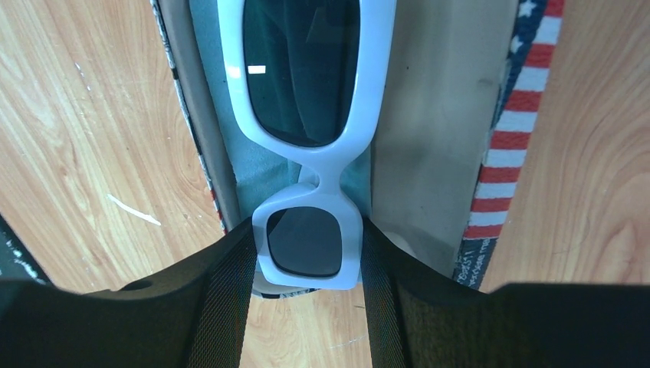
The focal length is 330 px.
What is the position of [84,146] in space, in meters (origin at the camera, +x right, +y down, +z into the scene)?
(-0.127, -0.019, 0.175)

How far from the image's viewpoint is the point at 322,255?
131mm

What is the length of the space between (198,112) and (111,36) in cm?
7.2

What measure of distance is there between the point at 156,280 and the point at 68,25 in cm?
13.0

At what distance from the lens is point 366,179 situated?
4.54 inches

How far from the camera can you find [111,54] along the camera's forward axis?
0.472 feet

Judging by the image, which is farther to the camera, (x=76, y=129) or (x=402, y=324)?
(x=76, y=129)

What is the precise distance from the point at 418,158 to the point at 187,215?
0.14 metres

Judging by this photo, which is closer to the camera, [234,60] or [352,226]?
[234,60]

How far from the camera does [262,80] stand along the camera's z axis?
0.10 m

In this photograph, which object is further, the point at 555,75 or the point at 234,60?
the point at 555,75

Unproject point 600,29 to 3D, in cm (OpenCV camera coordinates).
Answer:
(8.9, -4.9, 10.5)

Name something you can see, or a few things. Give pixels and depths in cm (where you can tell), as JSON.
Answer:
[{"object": "open flag-printed case", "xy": [436, 115]}, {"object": "light blue cloth", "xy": [265, 180], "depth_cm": 12.2}, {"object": "sunglasses", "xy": [306, 138], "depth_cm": 10.5}]

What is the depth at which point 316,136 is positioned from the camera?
10.4 centimetres

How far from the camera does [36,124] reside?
0.17 metres

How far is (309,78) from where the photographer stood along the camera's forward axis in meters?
0.10

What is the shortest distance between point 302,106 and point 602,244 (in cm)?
14.6

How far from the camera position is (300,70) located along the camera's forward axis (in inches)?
3.75
